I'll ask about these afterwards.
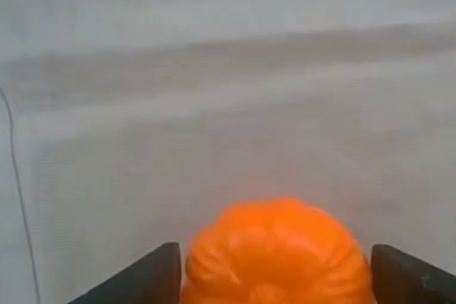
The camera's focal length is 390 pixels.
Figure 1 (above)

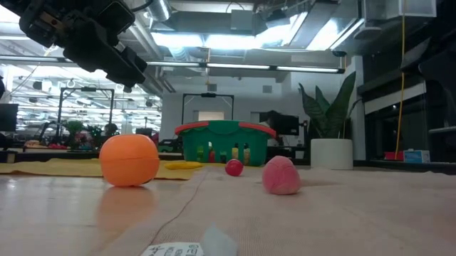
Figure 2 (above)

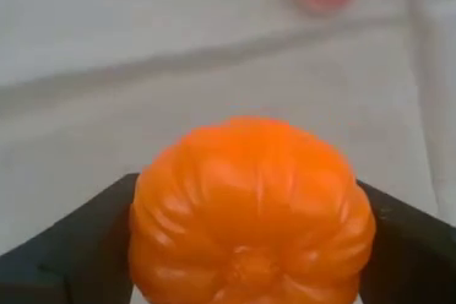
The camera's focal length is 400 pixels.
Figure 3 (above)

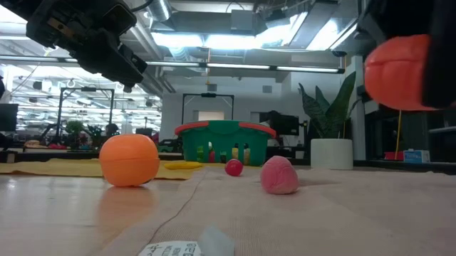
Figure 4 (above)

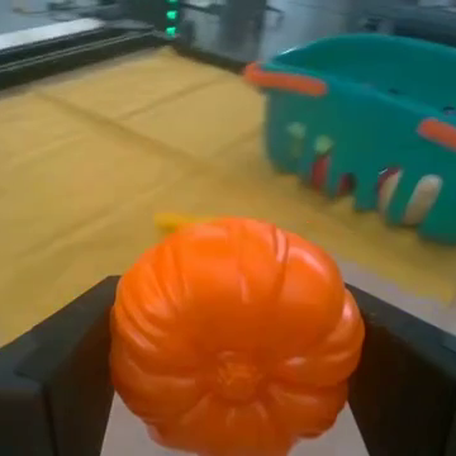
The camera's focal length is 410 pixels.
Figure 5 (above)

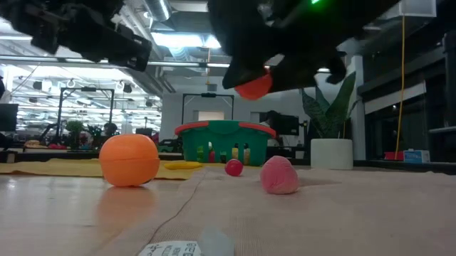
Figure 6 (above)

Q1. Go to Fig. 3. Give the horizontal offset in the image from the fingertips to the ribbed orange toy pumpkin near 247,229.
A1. 3 mm to the left

